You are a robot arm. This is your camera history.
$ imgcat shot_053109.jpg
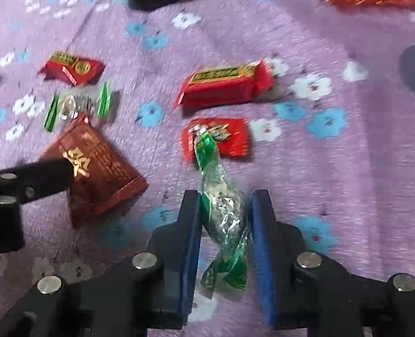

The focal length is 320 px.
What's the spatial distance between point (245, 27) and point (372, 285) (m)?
I'd say 0.237 m.
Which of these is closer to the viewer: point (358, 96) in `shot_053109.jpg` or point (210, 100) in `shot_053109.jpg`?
Closer: point (358, 96) in `shot_053109.jpg`
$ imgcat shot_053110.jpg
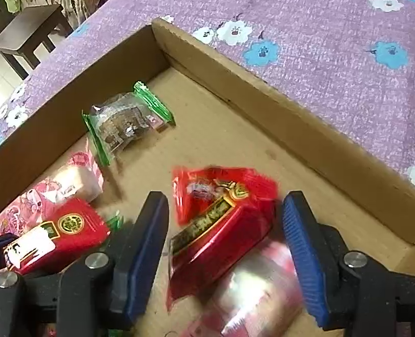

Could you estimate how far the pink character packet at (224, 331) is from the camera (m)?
The camera is 0.112 m from the pink character packet at (224, 331).
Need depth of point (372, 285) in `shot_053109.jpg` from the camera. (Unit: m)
Point (372, 285) in `shot_053109.jpg` sits about 0.071 m away.
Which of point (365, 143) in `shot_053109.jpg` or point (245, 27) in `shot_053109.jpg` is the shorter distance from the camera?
It's point (365, 143) in `shot_053109.jpg`.
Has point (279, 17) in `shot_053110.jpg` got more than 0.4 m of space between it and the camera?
no
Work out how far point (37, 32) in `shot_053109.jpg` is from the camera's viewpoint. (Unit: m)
The camera is 0.327 m from point (37, 32) in `shot_053109.jpg`.
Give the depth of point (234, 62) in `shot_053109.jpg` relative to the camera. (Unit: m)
0.232 m.
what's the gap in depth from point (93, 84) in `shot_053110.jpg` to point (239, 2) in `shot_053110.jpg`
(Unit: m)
It's 0.031 m deeper.
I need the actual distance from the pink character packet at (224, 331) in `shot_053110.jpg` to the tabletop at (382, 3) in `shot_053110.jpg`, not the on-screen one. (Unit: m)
That's roughly 0.240 m.
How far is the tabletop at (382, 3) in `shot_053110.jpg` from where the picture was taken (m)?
The camera is 0.190 m from the tabletop at (382, 3) in `shot_053110.jpg`.
